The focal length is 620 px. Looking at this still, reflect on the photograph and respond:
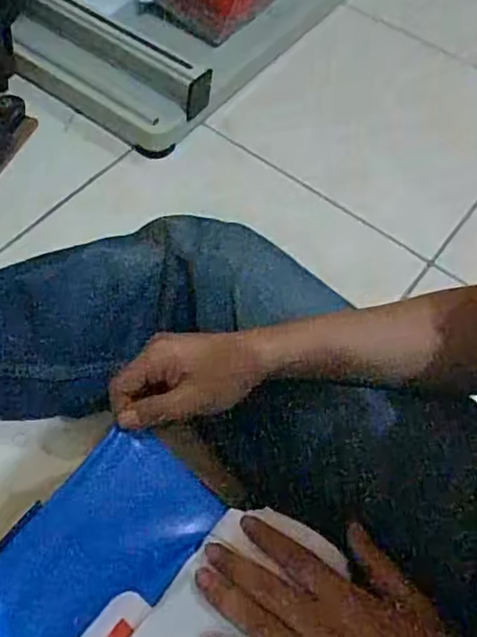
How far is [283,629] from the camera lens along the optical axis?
0.395 meters

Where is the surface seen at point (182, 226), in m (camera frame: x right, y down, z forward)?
(-0.055, -0.088, 0.590)

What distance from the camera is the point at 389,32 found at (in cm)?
110.2

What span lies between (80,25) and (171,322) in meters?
0.519

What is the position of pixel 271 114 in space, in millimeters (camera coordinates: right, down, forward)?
(47, -309, 940)

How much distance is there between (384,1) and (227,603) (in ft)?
3.546

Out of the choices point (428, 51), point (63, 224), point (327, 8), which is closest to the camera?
point (63, 224)

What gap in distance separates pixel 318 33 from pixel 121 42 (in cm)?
35.0

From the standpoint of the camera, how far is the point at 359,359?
479mm

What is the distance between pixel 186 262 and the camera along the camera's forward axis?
1.866ft

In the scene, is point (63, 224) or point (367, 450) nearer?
point (367, 450)

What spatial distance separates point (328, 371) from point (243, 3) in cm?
61.5

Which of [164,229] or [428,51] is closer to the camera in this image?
[164,229]

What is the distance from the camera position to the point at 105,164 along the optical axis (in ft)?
2.673

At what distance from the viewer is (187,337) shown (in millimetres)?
470

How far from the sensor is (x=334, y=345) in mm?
482

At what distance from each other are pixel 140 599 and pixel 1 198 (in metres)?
0.552

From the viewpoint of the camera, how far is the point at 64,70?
82.3 cm

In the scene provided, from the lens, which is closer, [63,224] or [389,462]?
[389,462]

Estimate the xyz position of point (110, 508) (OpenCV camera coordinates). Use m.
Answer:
(-0.091, 0.132, 0.437)

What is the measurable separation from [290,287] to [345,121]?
1.714 ft

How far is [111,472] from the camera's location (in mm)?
443

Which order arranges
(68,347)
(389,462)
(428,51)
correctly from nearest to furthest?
(389,462), (68,347), (428,51)
